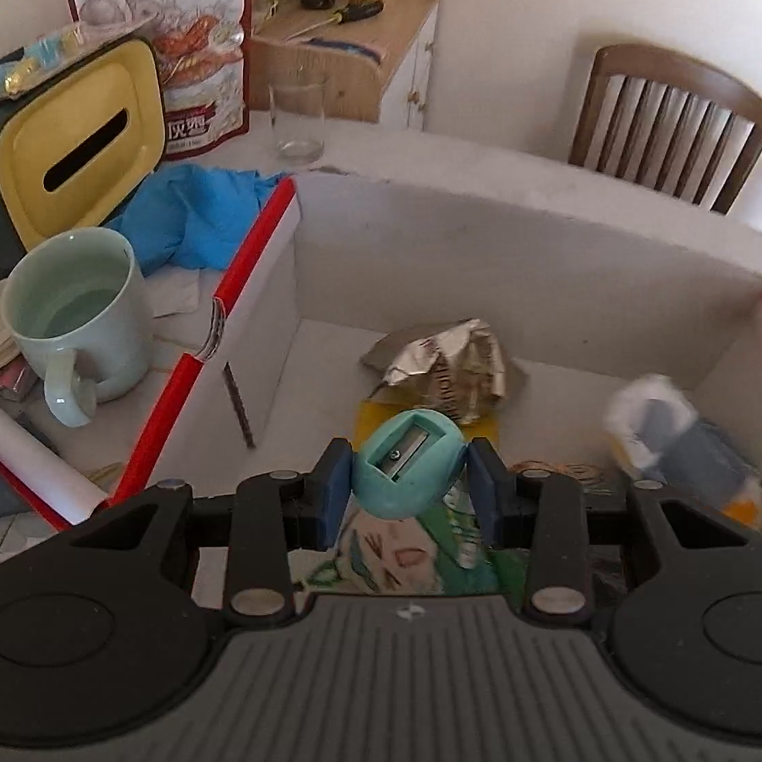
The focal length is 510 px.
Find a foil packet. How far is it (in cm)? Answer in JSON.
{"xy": [457, 370], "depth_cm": 23.7}
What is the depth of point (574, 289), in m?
0.275
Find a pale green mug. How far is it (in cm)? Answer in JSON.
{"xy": [77, 312], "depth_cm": 27.2}
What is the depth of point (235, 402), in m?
0.224
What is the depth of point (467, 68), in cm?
102.1
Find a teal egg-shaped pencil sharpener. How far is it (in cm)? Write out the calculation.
Location: (412, 457)
Edges: (368, 512), (446, 418)
Size in the image = √((446 − 368)² + (512 − 418)²) = 122 px
Real size ≈ 3.4 cm
Depth = focal length × real size ÷ size in the image = 510 × 3.4 ÷ 122 = 14.2 cm
